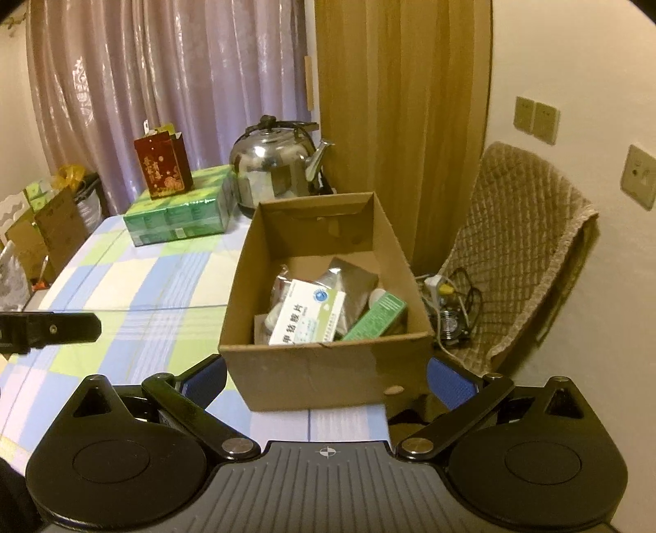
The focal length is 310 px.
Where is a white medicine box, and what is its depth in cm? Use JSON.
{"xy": [308, 318], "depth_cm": 36.7}
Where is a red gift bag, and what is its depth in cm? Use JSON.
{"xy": [164, 166], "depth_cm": 62.0}
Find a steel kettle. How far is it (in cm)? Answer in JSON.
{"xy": [279, 168], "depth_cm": 67.6}
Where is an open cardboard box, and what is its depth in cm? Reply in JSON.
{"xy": [312, 369], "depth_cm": 30.1}
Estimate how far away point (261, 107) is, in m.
1.387
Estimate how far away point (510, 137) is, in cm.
64.8
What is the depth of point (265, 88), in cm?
131.6
